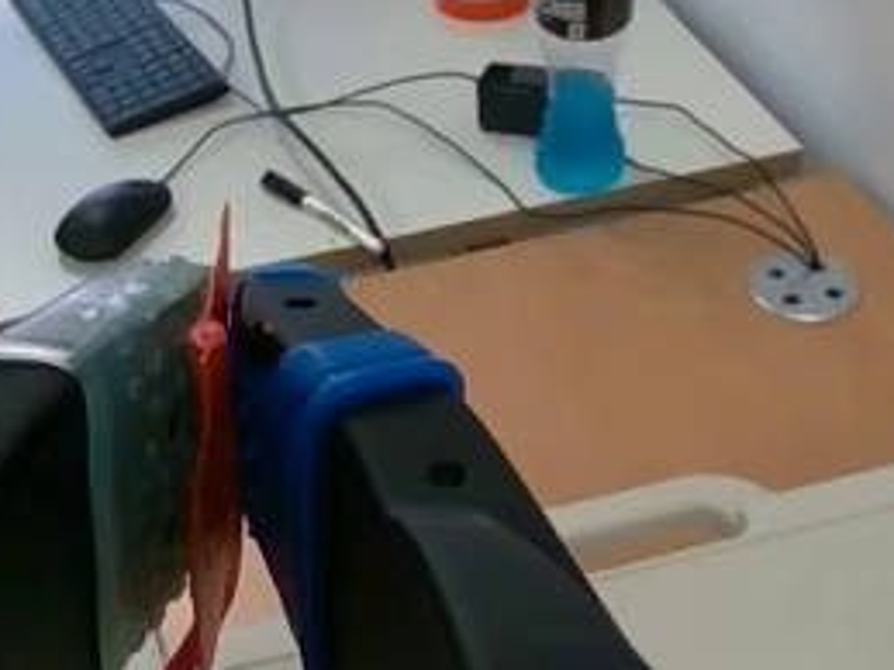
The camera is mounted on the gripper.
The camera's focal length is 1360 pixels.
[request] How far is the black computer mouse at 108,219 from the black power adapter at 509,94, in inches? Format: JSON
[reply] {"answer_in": 13}
